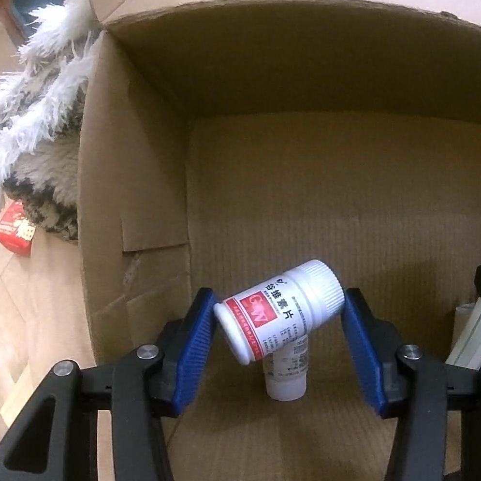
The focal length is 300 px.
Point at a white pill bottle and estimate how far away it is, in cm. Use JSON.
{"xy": [280, 314], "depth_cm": 10.1}
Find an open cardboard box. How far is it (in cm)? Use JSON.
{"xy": [379, 47], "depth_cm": 10.1}
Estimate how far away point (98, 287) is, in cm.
8.0
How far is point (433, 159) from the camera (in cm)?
17.6
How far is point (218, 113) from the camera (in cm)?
17.1
